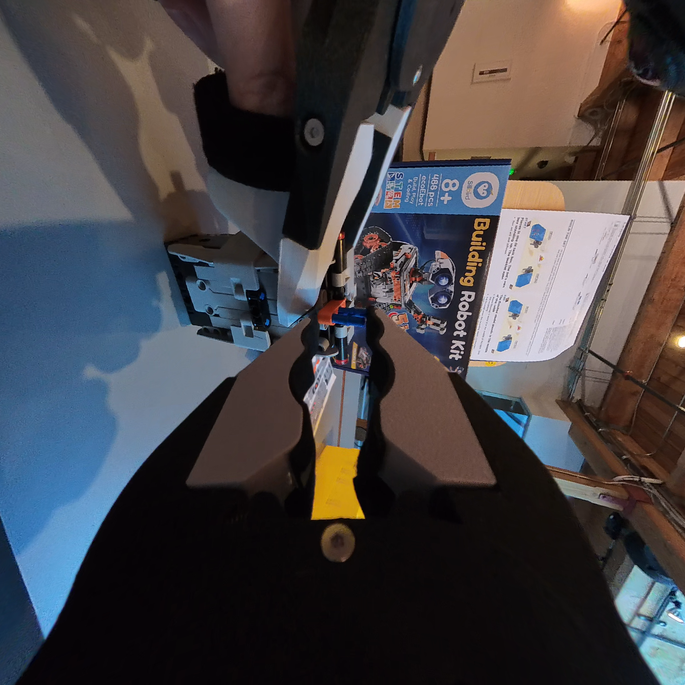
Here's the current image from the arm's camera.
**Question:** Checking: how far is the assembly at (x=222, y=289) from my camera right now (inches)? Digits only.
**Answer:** 6.3

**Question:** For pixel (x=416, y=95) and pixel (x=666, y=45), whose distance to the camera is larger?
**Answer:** pixel (x=416, y=95)

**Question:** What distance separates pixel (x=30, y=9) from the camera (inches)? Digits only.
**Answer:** 4.2

